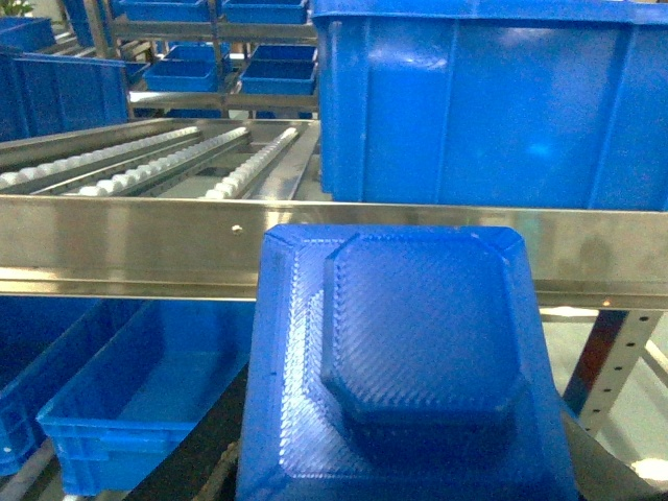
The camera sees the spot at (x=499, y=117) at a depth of 13.4 inches.
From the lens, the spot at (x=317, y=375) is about 2.4 inches away.
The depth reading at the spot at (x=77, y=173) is 28.2 inches.
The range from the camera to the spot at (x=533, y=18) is 11.9 inches.
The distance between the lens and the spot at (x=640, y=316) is 23.4 inches.
